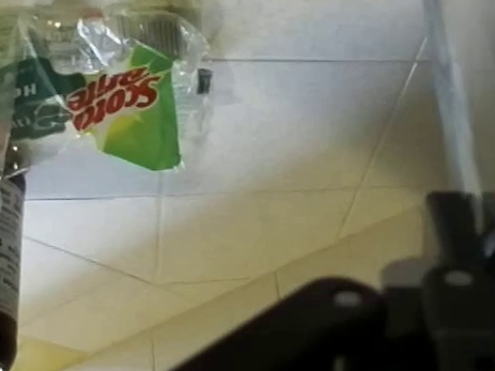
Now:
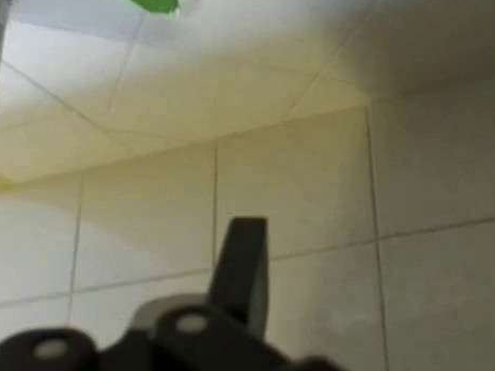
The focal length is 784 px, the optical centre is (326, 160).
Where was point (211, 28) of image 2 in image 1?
[233, 165]
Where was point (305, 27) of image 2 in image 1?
[330, 142]
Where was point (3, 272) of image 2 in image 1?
out of view
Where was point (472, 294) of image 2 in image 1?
out of view
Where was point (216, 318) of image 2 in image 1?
on the gripper
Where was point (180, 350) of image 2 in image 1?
on the gripper
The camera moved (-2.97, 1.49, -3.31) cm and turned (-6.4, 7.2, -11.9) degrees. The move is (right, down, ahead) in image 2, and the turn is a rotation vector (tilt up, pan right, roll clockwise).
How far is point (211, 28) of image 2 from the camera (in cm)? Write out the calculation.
Same point in image 1: (233, 165)
Lens distortion: small
Corrected for the turn = (233, 165) rotated by (6.4, -7.2, 11.9) degrees = (141, 46)
Disparity in x = 141 − 211 = -70 px
Pixels from centre = 141 − 326 = -185 px
Depth = (focal length × move right − pixels from centre × move ahead) ÷ disparity = (784 × (-2.97) − (-185) × (-3.31)) ÷ (-70) = (-2328.48 − 612.35) ÷ (-70) = -2940.83 ÷ (-70) = 42.0 cm
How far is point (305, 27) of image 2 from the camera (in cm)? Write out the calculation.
Same point in image 1: (330, 142)
Lens distortion: small
Corrected for the turn = (330, 142) rotated by (6.4, -7.2, 11.9) degrees = (244, 45)
Disparity in x = 244 − 305 = -61 px
Pixels from centre = 244 − 326 = -82 px
Depth = (focal length × move right − pixels from centre × move ahead) ÷ disparity = (784 × (-2.97) − (-82) × (-3.31)) ÷ (-61) = (-2328.48 − 271.42) ÷ (-61) = -2599.9 ÷ (-61) = 42.6 cm
